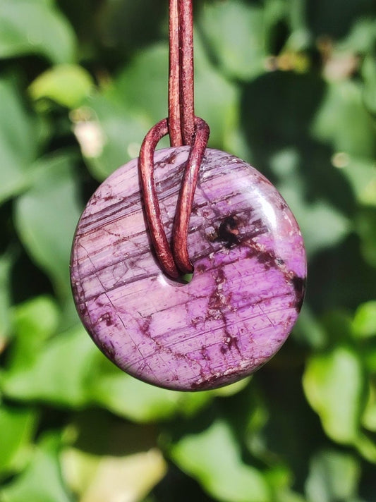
width of the brown leather cord at (188,197): 0.2 cm
the round stone pendant measured width: 4.2 cm
distance from camera to the brown leather cord at (188,197): 15.6 cm
